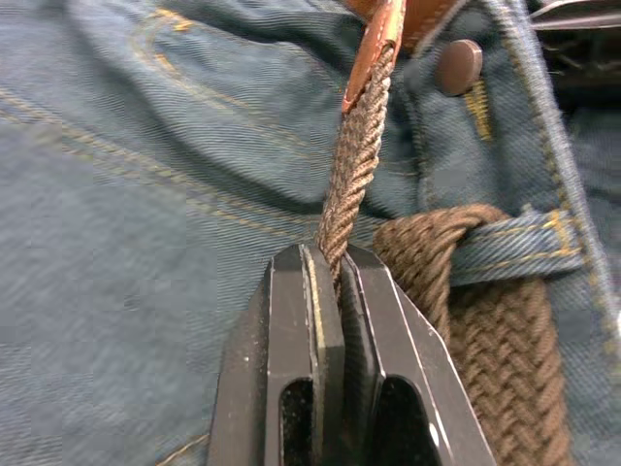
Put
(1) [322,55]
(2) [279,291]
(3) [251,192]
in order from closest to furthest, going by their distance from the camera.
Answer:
1. (2) [279,291]
2. (3) [251,192]
3. (1) [322,55]

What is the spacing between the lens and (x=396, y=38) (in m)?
0.089

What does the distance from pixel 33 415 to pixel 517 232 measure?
12.3cm

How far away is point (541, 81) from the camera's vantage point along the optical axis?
0.097 meters

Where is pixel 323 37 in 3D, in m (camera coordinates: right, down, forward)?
(0.006, -0.079, 0.153)

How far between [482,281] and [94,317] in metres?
0.101

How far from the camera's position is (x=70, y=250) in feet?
0.370

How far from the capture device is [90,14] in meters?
0.153

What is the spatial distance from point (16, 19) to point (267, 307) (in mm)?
166

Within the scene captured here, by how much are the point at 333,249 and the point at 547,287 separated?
5.1 cm

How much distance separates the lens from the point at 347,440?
6.5 centimetres

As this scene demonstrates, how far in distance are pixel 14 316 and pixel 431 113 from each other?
13.6 centimetres

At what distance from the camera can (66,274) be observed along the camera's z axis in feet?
0.359

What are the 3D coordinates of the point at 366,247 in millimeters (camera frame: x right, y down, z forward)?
(17, 4, 112)

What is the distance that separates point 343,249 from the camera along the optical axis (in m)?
0.080

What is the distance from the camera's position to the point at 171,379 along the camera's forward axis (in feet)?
0.321

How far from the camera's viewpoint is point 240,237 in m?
0.119

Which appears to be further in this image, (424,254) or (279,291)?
(424,254)

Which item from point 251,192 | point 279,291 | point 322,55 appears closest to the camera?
point 279,291

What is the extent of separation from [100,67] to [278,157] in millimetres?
78

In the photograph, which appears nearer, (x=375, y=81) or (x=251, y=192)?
(x=375, y=81)

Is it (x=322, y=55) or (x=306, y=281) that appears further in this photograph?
(x=322, y=55)

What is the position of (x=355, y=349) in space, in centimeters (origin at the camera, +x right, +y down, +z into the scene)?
(0.8, 1.9, 6.4)
